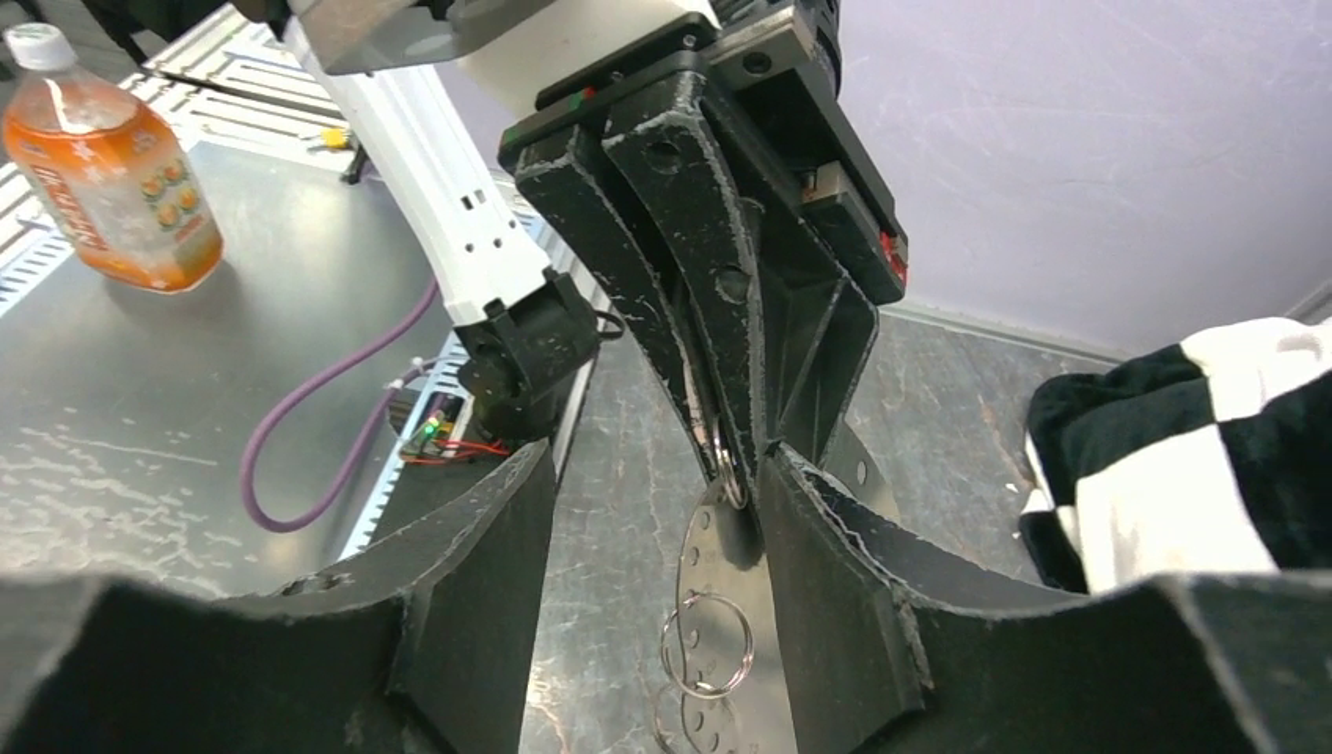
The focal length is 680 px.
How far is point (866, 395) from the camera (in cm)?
63.0
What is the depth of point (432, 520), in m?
0.099
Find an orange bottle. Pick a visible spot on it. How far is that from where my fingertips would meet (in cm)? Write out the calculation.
Where the fingertips would meet: pixel (655, 456), depth ≈ 15.0 cm
Orange bottle: pixel (95, 148), depth ≈ 46.4 cm
Ahead = object depth - fingertip depth = 46.4 - 15.0 = 31.4 cm
Right of the fingertips ≈ -39.0 cm
Down from the fingertips ≈ -17.6 cm
Straight-line distance = sqrt(ahead^2 + right^2 + down^2) = sqrt(31.4^2 + (-39.0)^2 + (-17.6)^2) = 53.1 cm
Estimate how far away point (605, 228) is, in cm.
15.8
